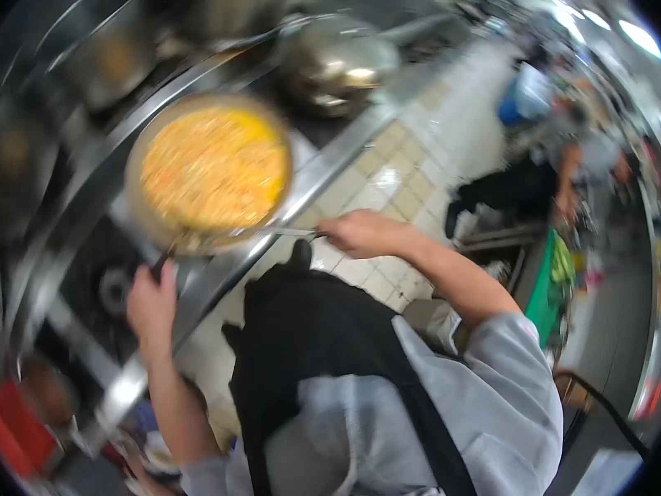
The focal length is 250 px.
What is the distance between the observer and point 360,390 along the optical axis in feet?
0.69

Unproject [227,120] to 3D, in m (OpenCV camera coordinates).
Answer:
(-0.235, -0.293, 0.495)

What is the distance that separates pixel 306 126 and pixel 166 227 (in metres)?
0.44

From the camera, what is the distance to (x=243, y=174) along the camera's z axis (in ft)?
1.65

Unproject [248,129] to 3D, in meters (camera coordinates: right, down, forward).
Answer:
(-0.185, -0.270, 0.508)

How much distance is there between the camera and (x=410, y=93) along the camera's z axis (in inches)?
67.62

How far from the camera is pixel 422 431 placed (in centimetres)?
16.0

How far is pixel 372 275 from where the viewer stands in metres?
1.57

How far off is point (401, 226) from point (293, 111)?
47.3 centimetres

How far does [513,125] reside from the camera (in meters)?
1.88

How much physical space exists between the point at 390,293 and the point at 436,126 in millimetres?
1404

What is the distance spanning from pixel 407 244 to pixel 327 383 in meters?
0.23

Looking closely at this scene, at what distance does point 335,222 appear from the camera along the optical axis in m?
0.41

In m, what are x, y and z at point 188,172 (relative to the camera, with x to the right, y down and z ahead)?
(-0.294, -0.157, 0.453)

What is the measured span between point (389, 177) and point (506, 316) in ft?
4.94

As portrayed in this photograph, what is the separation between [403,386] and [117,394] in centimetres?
74.6

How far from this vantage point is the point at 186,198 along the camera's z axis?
1.505ft

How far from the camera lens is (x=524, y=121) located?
191.7 cm
